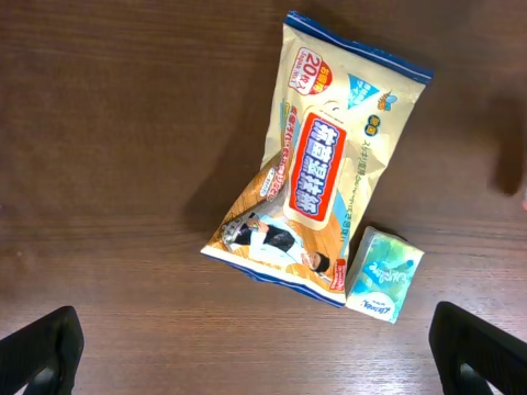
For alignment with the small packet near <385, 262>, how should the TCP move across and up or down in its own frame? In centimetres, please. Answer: Right: 11.3 centimetres, down: 11.9 centimetres.
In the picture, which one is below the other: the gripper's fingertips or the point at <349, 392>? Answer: The point at <349, 392>.
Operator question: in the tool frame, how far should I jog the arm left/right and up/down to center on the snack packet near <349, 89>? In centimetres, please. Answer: Right: 7.7 centimetres, up: 2.2 centimetres.
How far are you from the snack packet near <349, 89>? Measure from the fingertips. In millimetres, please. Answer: 253 millimetres.
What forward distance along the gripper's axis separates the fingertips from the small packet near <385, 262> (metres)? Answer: 0.188 metres.
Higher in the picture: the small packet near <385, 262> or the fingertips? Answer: The small packet near <385, 262>.
